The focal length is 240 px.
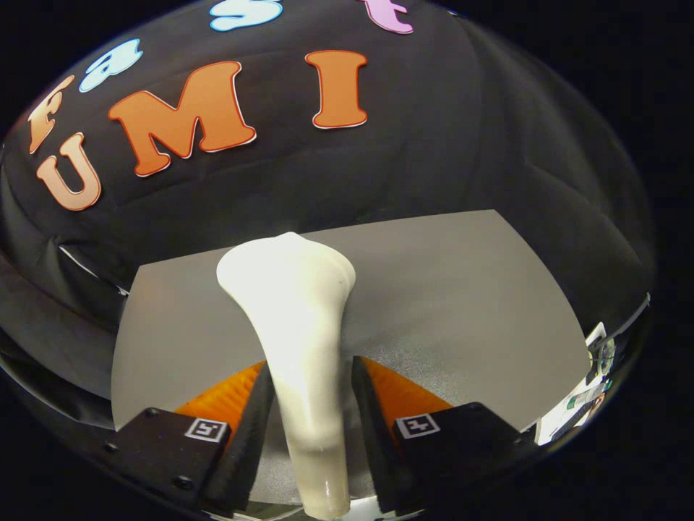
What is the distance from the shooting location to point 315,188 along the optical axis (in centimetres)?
76.5

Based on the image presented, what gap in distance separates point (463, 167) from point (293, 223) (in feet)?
2.538

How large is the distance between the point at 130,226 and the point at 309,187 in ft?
2.076

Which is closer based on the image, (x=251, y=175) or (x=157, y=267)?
(x=157, y=267)

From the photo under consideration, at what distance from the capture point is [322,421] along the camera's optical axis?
0.346ft

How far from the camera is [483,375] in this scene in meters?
0.177

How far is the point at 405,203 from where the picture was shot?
0.952 m

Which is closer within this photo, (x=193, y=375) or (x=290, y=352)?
(x=290, y=352)

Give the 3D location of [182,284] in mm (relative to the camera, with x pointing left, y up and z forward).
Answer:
(185, -30, 221)

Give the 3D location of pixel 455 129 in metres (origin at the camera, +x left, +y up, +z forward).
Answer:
(-0.447, 0.584, 0.716)

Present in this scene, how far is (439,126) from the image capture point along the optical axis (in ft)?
2.297

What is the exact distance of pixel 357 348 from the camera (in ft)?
0.651

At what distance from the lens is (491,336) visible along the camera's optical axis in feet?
0.669

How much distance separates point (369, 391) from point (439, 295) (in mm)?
169

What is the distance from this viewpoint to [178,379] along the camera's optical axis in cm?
15.1

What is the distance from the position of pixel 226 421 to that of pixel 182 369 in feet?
0.498

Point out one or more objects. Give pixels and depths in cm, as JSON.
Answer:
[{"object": "table", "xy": [459, 304], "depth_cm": 23.1}, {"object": "smooth white garment steamer", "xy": [296, 340], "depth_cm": 14.2}]

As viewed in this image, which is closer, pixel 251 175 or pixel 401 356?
pixel 401 356
